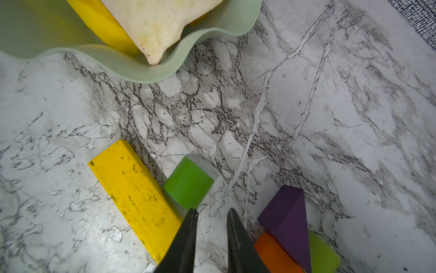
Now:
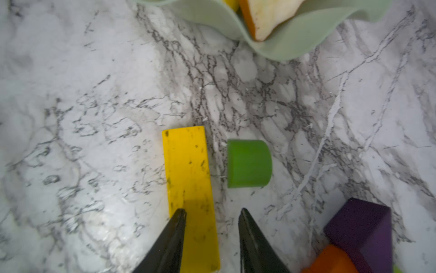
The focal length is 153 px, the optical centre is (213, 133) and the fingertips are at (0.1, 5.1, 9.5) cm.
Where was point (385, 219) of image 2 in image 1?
[299, 200]
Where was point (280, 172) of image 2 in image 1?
[210, 172]
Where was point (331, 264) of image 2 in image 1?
[260, 250]
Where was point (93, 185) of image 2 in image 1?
[32, 211]
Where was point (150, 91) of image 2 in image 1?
[80, 120]
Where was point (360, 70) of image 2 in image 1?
[284, 66]
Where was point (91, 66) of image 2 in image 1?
[25, 107]
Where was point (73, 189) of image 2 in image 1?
[13, 217]
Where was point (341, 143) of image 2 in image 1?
[270, 136]
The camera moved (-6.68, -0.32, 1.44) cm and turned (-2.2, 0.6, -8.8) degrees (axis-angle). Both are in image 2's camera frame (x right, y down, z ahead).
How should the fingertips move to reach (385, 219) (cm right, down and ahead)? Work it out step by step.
Match in image 1: (299, 200)
Lens distortion: small
Without the rotation = (299, 200) rotated by (2.2, -0.6, 8.8) degrees = (285, 205)
Parallax in x = 285 − 385 = -100 px
Pixels from centre = 285 − 213 = 72 px
Depth = (focal length × move right − pixels from centre × move ahead) / parallax = (153 × (-6.68) − 72 × 1.44) / (-100) = (-1022.04 − 103.68) / (-100) = -1125.72 / (-100) = 11.3 cm
Right of the camera ≈ 12.8 cm
Down from the camera ≈ 6.0 cm
From the fingertips = (right, down, depth) − fingertips = (12.8, 6.0, 11.3) − (0.1, 5.1, 9.5) = (12.7, 0.9, 1.8) cm
If I closed now, would that point be between the fingertips? no
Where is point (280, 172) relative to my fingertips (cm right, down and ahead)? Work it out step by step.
Match in image 1: (210, 172)
Lens distortion: small
Without the rotation = (210, 172) rotated by (2.2, -0.6, 8.8) degrees = (203, 165)
Parallax in x = 203 − 280 = -77 px
Pixels from centre = 203 − 213 = -10 px
Depth = (focal length × move right − pixels from centre × move ahead) / parallax = (153 × (-6.68) − (-10) × 1.44) / (-77) = (-1022.04 − (-14.4)) / (-77) = -1007.64 / (-77) = 13.1 cm
Right of the camera ≈ 5.8 cm
Down from the camera ≈ 3.1 cm
From the fingertips = (right, down, depth) − fingertips = (5.8, 3.1, 13.1) − (0.1, 5.1, 9.5) = (5.7, -2.0, 3.6) cm
If I closed now, would that point be between the fingertips? no
